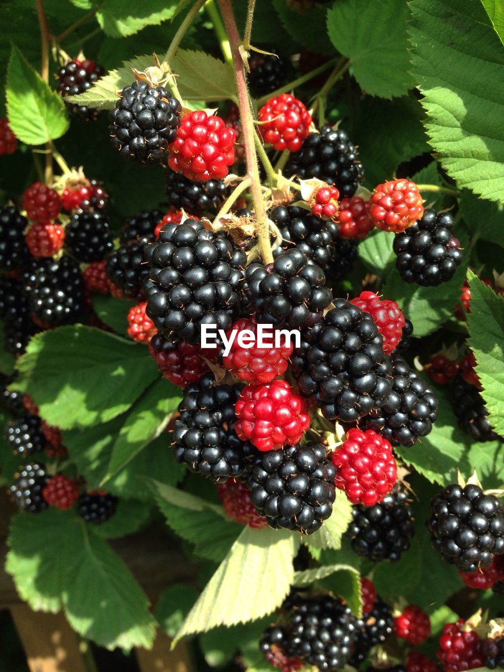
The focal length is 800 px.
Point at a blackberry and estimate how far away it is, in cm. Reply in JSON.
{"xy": [343, 363], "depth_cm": 16.9}
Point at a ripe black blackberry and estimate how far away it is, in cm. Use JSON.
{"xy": [193, 280], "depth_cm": 16.7}
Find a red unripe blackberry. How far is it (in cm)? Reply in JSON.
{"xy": [365, 467], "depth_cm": 18.3}
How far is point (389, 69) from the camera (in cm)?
24.0
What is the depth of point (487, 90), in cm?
20.7
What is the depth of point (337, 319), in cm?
17.0
